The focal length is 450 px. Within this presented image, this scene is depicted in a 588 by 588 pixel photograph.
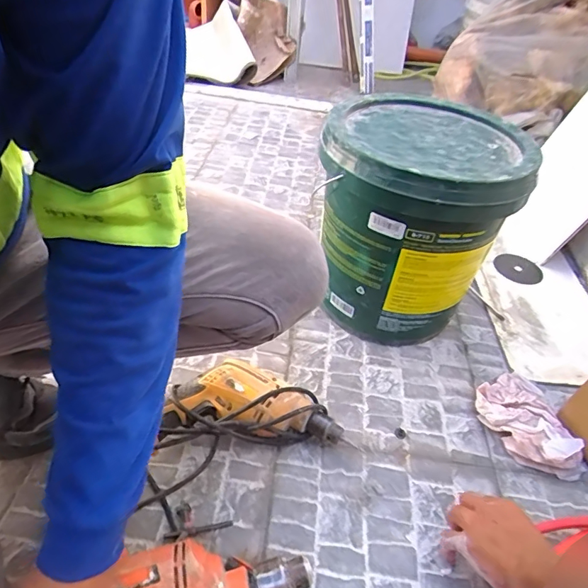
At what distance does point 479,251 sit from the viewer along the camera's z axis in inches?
25.82

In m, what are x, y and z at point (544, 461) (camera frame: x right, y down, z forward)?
(0.344, 0.230, 0.622)

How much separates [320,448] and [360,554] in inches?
5.46

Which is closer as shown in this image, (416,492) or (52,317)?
(52,317)

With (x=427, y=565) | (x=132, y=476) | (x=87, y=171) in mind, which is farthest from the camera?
(x=427, y=565)

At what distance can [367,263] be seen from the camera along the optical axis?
2.192 feet

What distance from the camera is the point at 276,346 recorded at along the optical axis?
76.1cm

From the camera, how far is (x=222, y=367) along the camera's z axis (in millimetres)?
634

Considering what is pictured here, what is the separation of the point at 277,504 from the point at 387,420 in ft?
0.68

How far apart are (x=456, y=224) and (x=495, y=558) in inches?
14.82

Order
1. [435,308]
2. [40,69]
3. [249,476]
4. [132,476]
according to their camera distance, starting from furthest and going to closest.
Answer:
[435,308], [249,476], [132,476], [40,69]

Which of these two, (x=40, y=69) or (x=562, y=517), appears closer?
(x=40, y=69)

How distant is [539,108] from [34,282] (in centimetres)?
134.5

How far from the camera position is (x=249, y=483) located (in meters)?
0.58

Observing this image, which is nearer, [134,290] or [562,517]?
[134,290]

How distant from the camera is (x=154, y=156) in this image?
25.7 cm

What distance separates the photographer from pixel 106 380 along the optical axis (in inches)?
11.55

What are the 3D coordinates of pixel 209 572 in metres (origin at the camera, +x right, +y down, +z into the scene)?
(-0.080, 0.263, 0.427)

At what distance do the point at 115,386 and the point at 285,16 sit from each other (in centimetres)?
173.8

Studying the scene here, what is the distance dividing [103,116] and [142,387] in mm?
174

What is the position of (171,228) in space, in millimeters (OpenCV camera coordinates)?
(-77, -41, 284)

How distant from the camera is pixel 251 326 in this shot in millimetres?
450

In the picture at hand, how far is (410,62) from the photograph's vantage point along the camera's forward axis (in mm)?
2024
